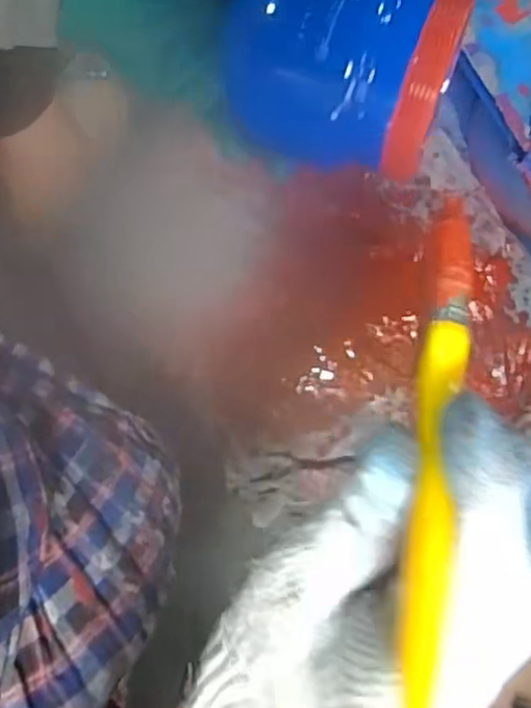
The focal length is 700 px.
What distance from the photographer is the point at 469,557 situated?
0.192 metres

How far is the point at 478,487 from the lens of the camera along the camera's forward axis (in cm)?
19.4

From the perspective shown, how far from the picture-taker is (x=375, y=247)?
26.61 inches

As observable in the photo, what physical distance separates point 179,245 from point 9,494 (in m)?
0.355

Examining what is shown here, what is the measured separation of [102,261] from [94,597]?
12.61 inches

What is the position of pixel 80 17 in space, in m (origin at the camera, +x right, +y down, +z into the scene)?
(-0.075, -0.137, 0.266)

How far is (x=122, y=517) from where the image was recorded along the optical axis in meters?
0.467

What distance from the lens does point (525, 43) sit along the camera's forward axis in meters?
0.446

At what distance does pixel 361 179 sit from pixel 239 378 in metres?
0.224

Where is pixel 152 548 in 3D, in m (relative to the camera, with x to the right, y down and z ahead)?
(-0.064, 0.105, 0.470)

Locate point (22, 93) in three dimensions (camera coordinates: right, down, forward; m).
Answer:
(-0.137, -0.150, 0.387)

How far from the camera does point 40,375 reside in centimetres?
45.3

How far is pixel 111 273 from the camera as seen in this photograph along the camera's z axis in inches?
26.39

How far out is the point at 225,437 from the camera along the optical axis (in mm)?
660

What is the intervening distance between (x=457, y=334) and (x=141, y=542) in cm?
29.8

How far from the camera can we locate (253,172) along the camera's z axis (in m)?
0.669

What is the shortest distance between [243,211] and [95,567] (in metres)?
0.349
